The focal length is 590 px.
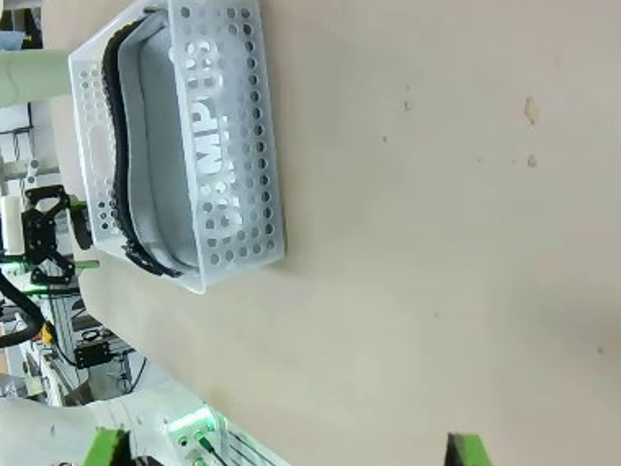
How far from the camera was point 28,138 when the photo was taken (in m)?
4.432

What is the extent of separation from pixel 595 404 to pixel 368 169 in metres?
0.183

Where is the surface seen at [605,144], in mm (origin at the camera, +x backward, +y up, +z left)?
(-223, 37, -122)

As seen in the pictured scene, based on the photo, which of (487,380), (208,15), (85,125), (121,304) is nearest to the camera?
(487,380)

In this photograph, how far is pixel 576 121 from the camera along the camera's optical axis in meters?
0.232

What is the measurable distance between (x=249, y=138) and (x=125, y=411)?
2.213ft

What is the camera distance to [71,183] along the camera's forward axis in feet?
3.257

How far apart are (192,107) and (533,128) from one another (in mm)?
222

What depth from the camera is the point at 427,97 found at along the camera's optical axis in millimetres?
300

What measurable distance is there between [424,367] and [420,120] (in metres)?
0.140

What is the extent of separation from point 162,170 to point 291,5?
151mm

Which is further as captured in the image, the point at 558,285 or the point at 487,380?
the point at 487,380

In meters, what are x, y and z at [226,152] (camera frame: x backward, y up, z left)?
(-0.401, 0.055, 0.057)

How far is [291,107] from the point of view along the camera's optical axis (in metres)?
0.400

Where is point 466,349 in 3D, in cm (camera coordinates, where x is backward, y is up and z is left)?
(-30.8, -6.1, -8.5)

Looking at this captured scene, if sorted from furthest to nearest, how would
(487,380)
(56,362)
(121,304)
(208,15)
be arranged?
(56,362) → (121,304) → (208,15) → (487,380)

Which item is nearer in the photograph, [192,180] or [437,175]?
[437,175]

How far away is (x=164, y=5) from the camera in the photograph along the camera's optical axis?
377 millimetres

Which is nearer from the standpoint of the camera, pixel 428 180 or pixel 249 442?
pixel 428 180

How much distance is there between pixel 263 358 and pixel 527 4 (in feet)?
1.186

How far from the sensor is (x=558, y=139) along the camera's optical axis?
0.242 meters

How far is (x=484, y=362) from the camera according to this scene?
29.8 centimetres

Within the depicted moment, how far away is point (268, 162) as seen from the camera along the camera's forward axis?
16.72 inches
